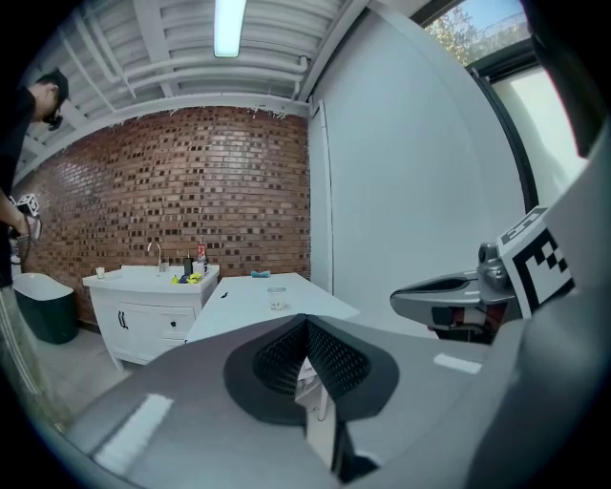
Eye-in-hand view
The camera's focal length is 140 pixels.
range delta pixel (x=224, y=182) minus the cup at pixel (x=277, y=298)	0.61 m
range delta pixel (x=265, y=223) minus pixel (x=338, y=222)	0.29 m
range delta pixel (x=364, y=177) minus pixel (x=405, y=223)	0.20 m
range delta pixel (x=284, y=257) minus pixel (x=218, y=316)	0.87 m
Euclidean the cup at pixel (x=277, y=298)–pixel (x=364, y=177)	0.75 m
true distance pixel (x=338, y=222) to pixel (x=405, y=223)	0.48 m
